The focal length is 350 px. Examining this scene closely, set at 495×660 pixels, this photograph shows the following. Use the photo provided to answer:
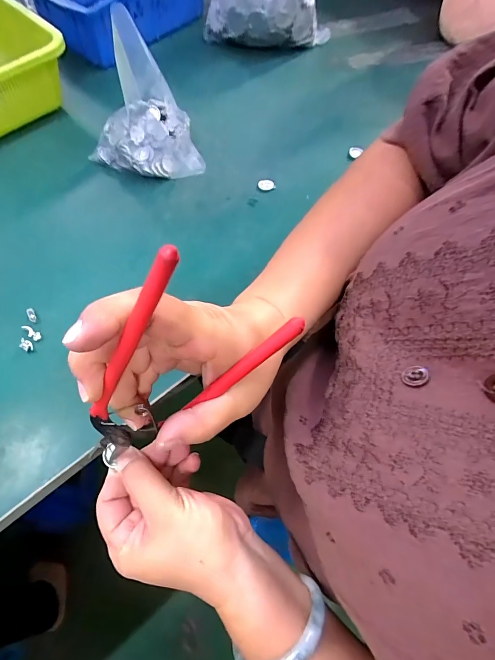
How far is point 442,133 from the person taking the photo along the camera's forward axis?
0.876 ft

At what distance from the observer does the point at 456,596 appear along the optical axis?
0.437ft

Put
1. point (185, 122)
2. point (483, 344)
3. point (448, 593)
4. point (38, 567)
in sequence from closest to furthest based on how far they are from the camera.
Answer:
point (448, 593), point (483, 344), point (185, 122), point (38, 567)

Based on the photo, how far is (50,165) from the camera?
45.7cm

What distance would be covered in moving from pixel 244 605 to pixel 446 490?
12.6 cm

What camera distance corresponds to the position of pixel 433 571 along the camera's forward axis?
0.465 feet

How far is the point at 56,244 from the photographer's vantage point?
38.6cm

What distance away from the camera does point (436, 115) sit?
0.272m

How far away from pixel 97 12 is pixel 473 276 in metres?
0.596

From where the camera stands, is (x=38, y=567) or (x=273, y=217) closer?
(x=273, y=217)

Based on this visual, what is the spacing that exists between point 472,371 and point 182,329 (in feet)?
0.442

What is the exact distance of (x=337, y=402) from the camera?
0.224 m

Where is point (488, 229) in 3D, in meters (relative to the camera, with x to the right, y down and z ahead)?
(0.107, -0.043, 0.184)

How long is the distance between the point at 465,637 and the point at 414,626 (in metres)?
0.022

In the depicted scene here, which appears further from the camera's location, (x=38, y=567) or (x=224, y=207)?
(x=38, y=567)

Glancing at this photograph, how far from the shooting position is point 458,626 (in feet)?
0.425

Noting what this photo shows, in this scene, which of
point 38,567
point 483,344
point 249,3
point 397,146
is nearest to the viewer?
point 483,344

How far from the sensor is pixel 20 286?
1.145 ft

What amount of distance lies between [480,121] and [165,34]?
0.565 metres

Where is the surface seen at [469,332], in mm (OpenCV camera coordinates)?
(100, 4, 178)

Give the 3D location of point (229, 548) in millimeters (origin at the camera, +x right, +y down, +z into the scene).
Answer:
(-12, 128, 190)

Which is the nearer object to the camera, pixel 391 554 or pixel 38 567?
pixel 391 554

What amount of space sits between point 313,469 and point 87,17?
2.105 feet
